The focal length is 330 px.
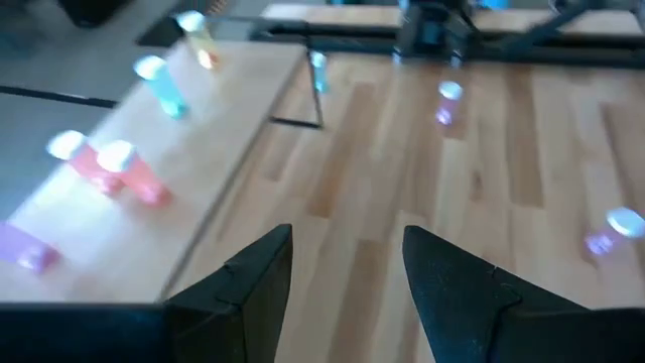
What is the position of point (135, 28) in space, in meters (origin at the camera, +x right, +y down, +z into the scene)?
(-1.624, -1.335, 2.774)

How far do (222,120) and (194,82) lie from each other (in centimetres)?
9.2

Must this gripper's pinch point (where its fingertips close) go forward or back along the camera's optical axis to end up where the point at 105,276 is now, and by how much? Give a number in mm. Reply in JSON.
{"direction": "forward", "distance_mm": 154}

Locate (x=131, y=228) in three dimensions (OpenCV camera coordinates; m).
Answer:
(-0.172, 0.039, 0.289)

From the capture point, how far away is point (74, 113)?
216.7cm

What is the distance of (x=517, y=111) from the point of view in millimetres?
508

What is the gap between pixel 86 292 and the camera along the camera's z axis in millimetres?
257

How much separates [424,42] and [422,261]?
599mm

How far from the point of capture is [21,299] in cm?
26.0

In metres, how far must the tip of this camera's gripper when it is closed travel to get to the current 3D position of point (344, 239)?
0.31

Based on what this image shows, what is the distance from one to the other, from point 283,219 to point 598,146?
450mm

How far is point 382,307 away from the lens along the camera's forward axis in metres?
0.36

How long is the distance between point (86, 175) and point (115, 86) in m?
2.45

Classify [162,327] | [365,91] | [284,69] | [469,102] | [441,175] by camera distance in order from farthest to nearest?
1. [365,91]
2. [469,102]
3. [441,175]
4. [284,69]
5. [162,327]

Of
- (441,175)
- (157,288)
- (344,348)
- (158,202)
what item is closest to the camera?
(157,288)

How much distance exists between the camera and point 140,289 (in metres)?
0.25

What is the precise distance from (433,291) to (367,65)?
60.2 centimetres

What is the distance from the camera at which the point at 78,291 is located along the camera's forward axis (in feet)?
0.85

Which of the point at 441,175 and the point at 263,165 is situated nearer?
the point at 441,175

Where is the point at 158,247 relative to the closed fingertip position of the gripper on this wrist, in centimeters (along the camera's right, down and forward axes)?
(-15.0, 3.4, 16.4)

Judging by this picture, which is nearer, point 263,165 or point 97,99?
point 263,165

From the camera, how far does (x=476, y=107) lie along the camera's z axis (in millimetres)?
524

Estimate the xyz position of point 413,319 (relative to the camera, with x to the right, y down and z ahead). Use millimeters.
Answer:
(96, 146, 352)

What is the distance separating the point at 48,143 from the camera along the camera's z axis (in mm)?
2011

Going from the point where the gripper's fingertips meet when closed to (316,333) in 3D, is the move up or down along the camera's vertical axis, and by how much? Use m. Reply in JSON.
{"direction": "down", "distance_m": 0.144}

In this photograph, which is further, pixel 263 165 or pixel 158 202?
pixel 263 165

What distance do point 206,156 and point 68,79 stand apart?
2.87 m
